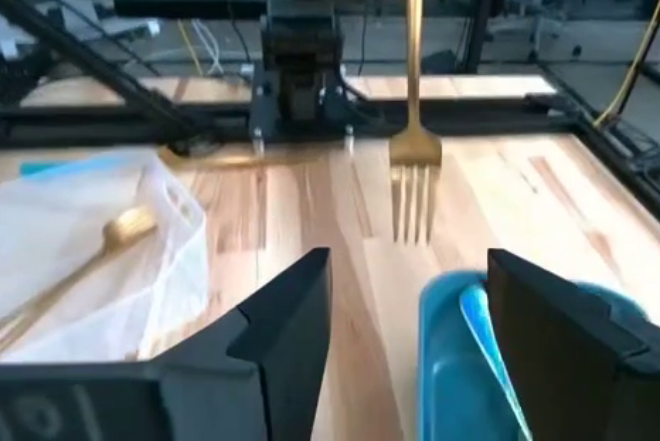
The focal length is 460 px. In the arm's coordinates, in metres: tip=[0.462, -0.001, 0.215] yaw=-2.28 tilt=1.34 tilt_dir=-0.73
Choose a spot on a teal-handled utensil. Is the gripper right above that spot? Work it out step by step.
Teal-handled utensil: pixel (473, 298)
Spot straight below the gripper: below the image
Error right in the image ≈ 0.064 m
Error up in the image ≈ 0.126 m
Image right, in the arm's axes = (cos(yaw), sin(yaw)) = (cos(-2.28), sin(-2.28)) = (-0.651, -0.759)
Image up, in the arm's axes = (-sin(yaw), cos(yaw)) = (0.759, -0.651)
Move = error right · image right + error up · image up = 0.064 · (-0.651, -0.759) + 0.126 · (0.759, -0.651) = (0.054, -0.131) m
Target = tip + move = (0.462, -0.001) + (0.054, -0.131) = (0.516, -0.132) m
Distance to move = √(0.054² + (-0.131)²) = 0.142 m
Lined up (within 0.02 m)? 0.142 ≥ 0.02, so no
